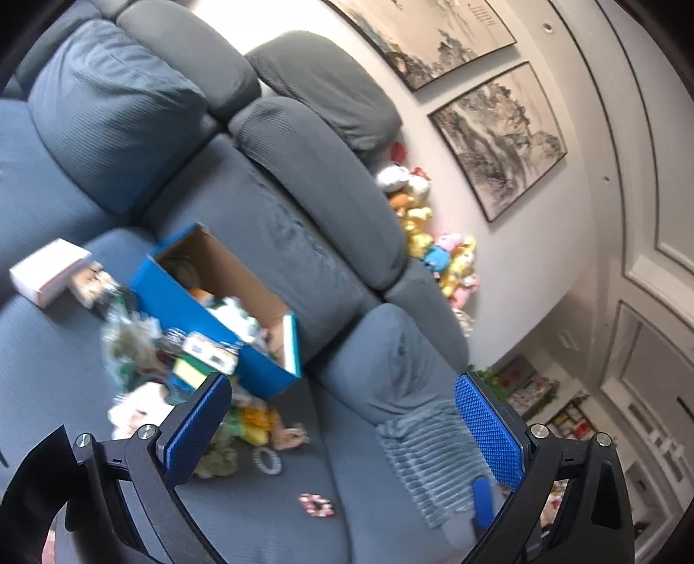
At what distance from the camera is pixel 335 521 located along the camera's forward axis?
0.380 metres

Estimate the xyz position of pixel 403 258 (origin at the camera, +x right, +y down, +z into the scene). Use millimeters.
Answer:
(191, -122, 851)

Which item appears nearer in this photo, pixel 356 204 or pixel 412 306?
pixel 356 204

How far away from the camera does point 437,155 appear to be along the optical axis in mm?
924

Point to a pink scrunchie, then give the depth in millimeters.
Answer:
(317,506), 371 millimeters

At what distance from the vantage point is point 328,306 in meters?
0.704

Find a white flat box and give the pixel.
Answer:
(44, 273)

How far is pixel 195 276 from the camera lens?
0.499 meters

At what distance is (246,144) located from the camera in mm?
589

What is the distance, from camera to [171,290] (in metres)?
0.324

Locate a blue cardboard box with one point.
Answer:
[243,365]

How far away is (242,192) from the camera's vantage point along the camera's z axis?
54.6 cm

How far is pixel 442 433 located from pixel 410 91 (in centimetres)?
128.9

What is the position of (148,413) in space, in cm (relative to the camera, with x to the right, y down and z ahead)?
(-19.7, 11.7, 19.7)

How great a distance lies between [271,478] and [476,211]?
122.3cm

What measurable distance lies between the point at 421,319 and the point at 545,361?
386.9 cm

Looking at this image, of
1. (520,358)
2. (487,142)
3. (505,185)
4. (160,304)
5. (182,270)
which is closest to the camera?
(160,304)

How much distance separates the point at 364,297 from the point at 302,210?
332 mm

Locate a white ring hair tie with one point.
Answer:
(268, 460)

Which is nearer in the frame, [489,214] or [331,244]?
[331,244]

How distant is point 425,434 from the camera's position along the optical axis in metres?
0.843

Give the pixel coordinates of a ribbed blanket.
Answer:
(434, 456)
